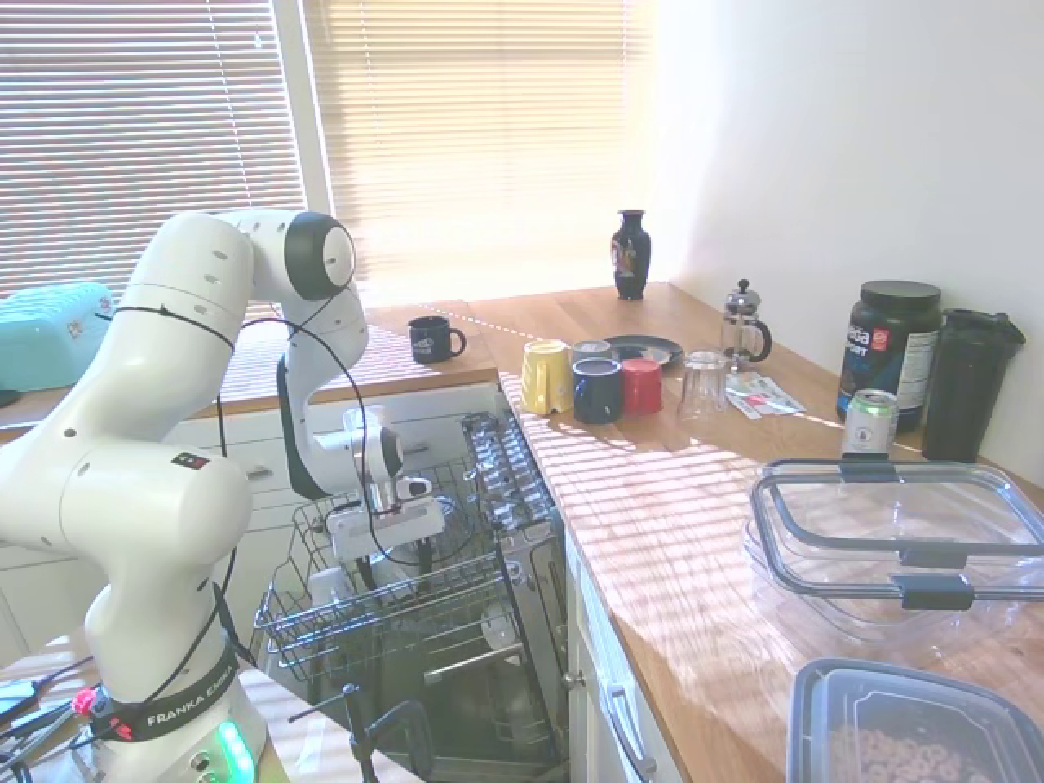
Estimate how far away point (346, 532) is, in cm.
109.9
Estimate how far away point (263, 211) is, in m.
0.737
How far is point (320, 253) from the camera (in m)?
0.711
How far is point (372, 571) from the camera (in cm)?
112.3
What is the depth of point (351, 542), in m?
1.102
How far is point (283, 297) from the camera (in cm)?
75.4
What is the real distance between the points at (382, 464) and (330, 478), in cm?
8.3
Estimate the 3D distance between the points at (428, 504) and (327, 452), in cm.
23.6
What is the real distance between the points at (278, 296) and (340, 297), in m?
0.115
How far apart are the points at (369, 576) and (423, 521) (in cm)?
13.2
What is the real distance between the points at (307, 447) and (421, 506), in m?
0.258
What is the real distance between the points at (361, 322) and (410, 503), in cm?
38.3
